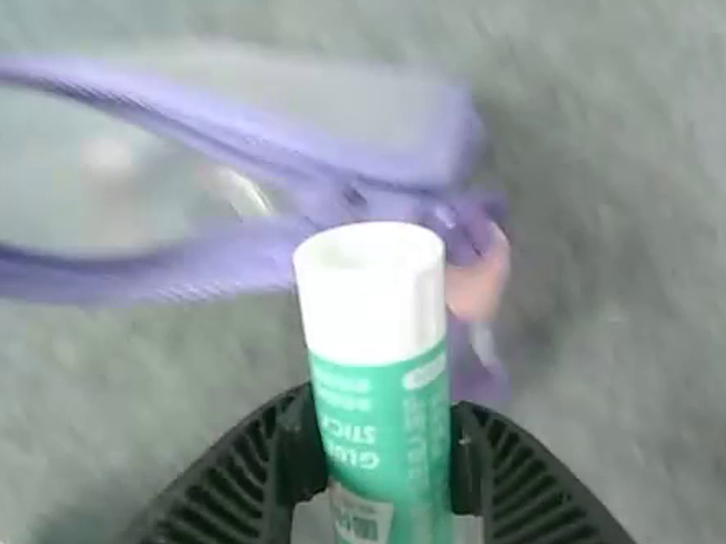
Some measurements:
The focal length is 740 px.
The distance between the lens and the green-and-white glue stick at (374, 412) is 0.113 metres.
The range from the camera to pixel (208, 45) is 0.376 metres.
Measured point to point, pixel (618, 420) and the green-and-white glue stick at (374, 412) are 0.199 metres apart.
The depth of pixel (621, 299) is 0.298 metres.
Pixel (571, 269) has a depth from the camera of 0.306 metres.
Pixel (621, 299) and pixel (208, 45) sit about 0.232 metres from each other.
